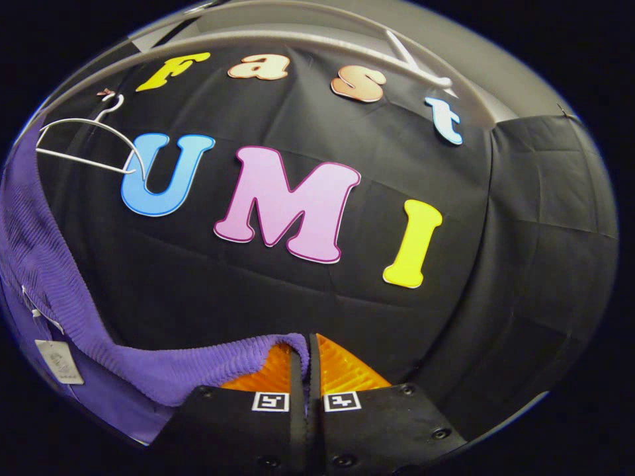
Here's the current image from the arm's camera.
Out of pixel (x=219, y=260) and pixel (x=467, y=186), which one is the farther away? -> pixel (x=467, y=186)
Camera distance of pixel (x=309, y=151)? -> 557mm
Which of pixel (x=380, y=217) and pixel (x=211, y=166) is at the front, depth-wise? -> pixel (x=211, y=166)
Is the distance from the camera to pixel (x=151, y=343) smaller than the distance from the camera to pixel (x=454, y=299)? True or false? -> true
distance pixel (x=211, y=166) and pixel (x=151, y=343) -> 708mm
